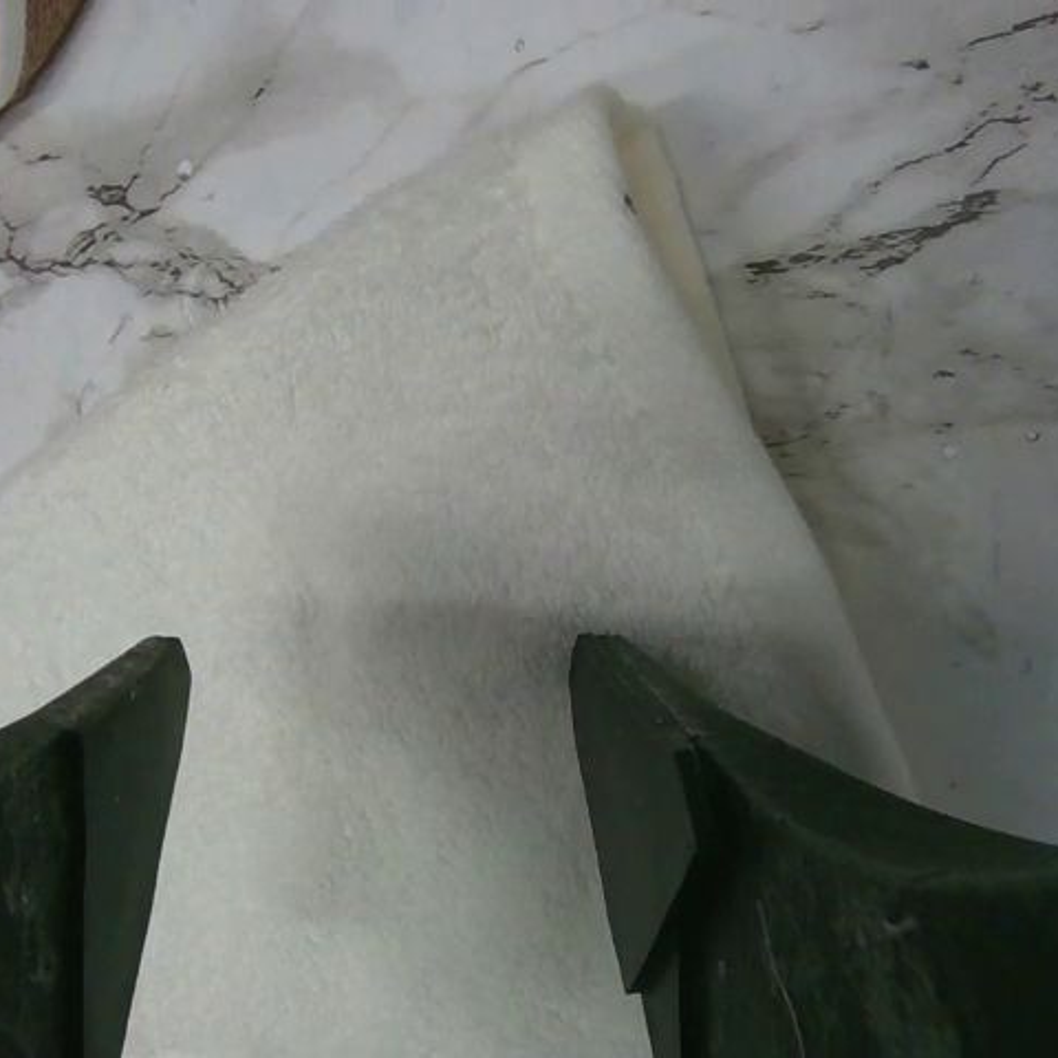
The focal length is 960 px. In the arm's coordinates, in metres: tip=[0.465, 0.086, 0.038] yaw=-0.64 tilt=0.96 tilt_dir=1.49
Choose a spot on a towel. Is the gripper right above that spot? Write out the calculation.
Towel: pixel (428, 472)
Going straight down, the gripper lands at: (456, 631)
Offset right in the image ≈ -0.005 m
Offset up in the image ≈ 0.027 m
Image right, in the arm's axes = (cos(yaw), sin(yaw)) = (cos(-0.64), sin(-0.64)) = (0.802, -0.597)
Image up, in the arm's axes = (-sin(yaw), cos(yaw)) = (0.597, 0.802)
Move = offset right × image right + offset up × image up = -0.005 × (0.802, -0.597) + 0.027 × (0.597, 0.802) = (0.012, 0.025) m
Target = tip + move = (0.465, 0.086) + (0.012, 0.025) = (0.477, 0.111) m
Length of the move = √(0.012² + 0.025²) = 0.028 m
Lined up (within 0.02 m)? 0.028 ≥ 0.02, so no
